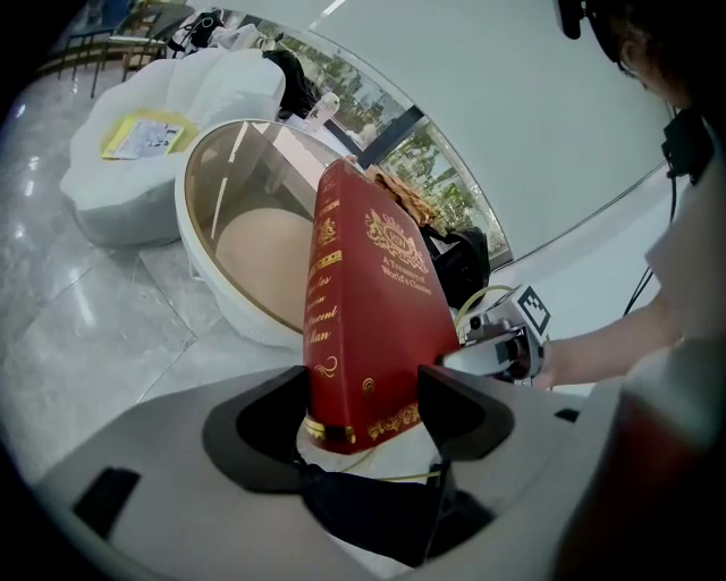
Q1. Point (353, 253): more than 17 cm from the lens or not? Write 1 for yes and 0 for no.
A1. 0

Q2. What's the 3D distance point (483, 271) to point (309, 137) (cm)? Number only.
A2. 77.0

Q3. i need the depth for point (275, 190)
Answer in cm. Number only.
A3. 48.3

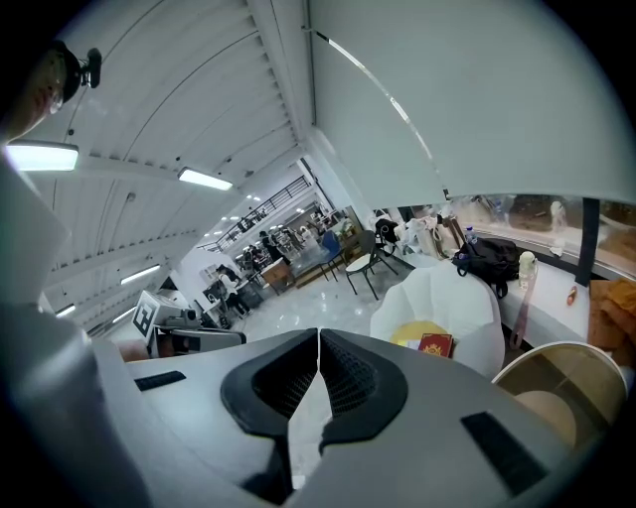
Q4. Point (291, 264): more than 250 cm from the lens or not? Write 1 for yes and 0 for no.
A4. 1

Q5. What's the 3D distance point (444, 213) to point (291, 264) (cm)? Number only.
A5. 348.0

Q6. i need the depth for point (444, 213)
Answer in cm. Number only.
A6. 92.3

